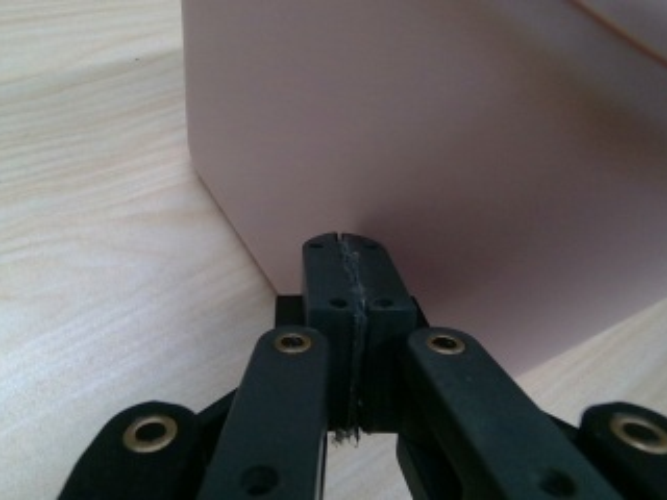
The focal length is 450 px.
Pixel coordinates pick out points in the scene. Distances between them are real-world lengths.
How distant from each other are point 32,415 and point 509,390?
0.130m

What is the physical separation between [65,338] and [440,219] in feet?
0.409

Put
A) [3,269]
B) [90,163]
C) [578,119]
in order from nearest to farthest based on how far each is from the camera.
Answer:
[578,119]
[3,269]
[90,163]

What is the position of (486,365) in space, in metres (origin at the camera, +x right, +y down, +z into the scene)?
(0.023, 0.017, 0.070)

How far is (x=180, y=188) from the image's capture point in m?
0.185

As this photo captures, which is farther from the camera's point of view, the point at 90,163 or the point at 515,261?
the point at 90,163

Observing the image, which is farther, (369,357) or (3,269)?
(3,269)

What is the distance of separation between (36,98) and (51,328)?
11.7 cm

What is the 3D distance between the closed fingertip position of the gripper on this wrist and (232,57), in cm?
6.4

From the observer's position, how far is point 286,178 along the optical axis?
0.120m

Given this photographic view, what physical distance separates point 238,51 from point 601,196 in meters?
0.086

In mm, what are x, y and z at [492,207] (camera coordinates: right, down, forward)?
(25, -7, 74)

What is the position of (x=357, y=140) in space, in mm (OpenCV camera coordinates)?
(4, -21, 88)

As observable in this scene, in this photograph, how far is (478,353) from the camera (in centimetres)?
7.3

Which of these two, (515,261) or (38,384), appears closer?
(515,261)

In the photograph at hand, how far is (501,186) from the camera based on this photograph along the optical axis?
0.071m

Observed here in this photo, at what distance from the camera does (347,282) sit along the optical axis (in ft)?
0.289

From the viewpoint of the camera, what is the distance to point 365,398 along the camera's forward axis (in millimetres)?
82

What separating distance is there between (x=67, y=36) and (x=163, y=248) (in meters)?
0.145

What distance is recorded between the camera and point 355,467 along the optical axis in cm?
14.0

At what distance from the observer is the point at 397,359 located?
0.081 m

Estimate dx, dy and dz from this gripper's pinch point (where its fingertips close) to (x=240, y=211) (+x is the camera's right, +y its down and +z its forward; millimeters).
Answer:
(-36, -22, 51)

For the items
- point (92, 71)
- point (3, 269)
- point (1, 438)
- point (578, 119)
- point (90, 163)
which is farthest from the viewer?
point (92, 71)

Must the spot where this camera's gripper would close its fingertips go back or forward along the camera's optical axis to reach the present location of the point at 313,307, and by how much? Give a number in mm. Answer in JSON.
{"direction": "back", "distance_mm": 33}

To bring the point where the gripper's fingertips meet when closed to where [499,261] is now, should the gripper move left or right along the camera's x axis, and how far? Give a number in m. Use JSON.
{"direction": "right", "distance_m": 0.026}

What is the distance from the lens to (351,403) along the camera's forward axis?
84 millimetres

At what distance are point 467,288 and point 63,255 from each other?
0.140 meters
